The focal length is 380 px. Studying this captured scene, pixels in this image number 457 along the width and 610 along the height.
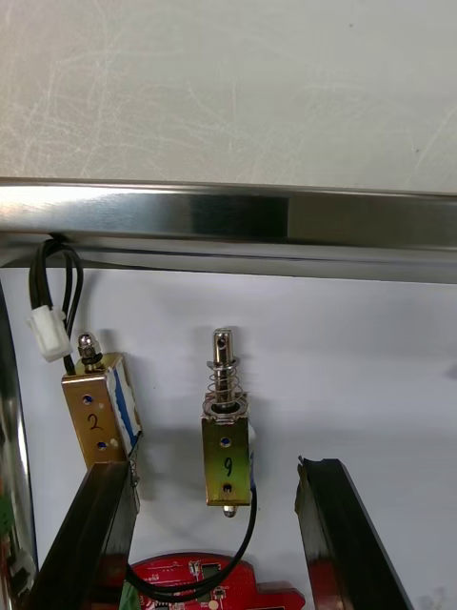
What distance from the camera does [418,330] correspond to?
4.44 inches

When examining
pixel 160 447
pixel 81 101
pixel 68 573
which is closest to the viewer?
pixel 68 573

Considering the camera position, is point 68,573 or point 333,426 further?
point 333,426

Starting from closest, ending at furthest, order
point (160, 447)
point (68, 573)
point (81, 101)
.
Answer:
point (68, 573) < point (81, 101) < point (160, 447)

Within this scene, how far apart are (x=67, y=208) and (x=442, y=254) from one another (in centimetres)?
8.2

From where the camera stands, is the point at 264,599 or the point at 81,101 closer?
the point at 81,101

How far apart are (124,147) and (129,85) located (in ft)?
0.05

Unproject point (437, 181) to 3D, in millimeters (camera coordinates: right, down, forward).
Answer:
(61, -32, 104)

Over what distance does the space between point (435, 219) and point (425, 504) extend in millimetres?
103

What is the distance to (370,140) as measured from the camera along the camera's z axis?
10.2 centimetres

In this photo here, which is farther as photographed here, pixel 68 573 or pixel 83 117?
pixel 83 117

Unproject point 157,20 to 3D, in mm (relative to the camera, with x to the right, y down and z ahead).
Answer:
(-16, -73, 98)

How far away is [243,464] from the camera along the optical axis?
10.8 cm

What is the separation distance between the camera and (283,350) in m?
0.12

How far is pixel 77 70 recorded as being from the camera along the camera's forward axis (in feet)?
0.33

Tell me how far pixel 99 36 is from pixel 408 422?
146 millimetres

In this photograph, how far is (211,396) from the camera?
110mm

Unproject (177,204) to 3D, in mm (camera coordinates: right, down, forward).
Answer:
(-9, -19, 78)

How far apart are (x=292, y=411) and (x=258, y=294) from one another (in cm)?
4.0

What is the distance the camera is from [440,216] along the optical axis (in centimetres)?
7.7

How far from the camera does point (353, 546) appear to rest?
0.07 m

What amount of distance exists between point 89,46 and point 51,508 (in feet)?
0.49

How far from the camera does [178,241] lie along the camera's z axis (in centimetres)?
8.2
